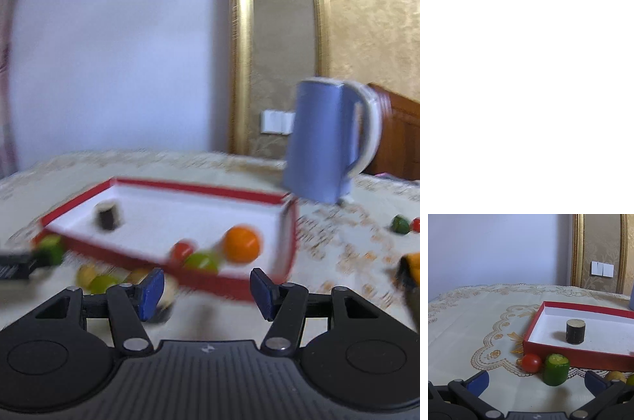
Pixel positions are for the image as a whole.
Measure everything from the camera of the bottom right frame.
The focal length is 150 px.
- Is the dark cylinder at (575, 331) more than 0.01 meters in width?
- Yes
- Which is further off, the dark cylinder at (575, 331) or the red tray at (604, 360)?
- The dark cylinder
